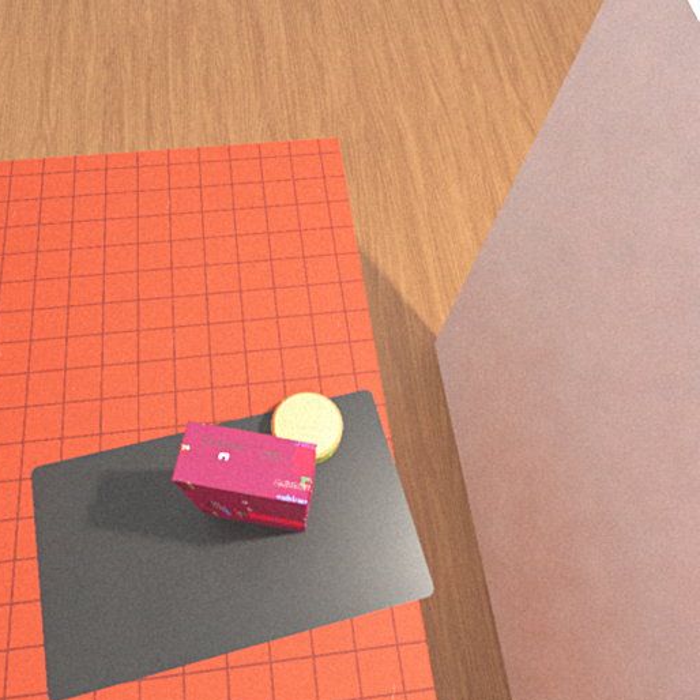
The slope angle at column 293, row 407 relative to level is 1°.
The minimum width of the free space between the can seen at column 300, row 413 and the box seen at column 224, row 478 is 0.9in.
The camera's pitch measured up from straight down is 26°.
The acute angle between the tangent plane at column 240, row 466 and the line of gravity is 90°.
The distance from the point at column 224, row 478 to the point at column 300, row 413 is 7.8in.
